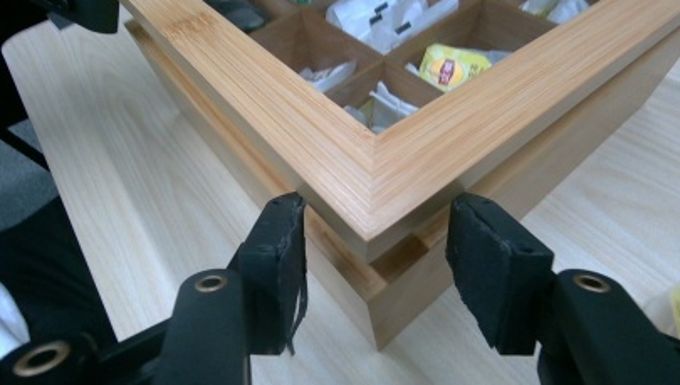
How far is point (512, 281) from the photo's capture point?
0.226ft

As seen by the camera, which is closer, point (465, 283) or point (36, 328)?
point (465, 283)

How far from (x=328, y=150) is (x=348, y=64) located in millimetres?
107

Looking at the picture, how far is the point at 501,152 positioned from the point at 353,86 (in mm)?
85

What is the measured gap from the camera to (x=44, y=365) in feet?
0.172

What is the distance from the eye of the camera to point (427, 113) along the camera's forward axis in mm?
100

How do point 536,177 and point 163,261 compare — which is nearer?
point 536,177

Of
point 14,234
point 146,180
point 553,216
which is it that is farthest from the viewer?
point 14,234

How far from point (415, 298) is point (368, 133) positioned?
7.7 centimetres

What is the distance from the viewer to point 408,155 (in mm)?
92

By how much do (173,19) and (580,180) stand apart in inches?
8.94

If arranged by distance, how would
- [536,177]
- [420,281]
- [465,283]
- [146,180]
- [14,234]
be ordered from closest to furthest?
[465,283], [420,281], [536,177], [146,180], [14,234]

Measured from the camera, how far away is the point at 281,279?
70 millimetres

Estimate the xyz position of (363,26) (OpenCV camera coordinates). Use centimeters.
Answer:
(1.3, -9.3, 20.4)

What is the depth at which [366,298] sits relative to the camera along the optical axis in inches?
4.29

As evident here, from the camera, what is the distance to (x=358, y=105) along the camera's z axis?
0.555 feet

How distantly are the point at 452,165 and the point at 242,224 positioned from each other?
6.15 inches

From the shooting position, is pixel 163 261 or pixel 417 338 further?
pixel 163 261

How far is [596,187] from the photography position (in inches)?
7.92

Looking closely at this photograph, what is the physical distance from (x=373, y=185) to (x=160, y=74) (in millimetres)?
191

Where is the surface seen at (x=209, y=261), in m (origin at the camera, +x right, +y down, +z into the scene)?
(-0.074, 0.039, 0.207)

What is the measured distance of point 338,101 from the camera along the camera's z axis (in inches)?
6.41

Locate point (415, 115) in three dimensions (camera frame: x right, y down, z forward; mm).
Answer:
(21, -21, 100)
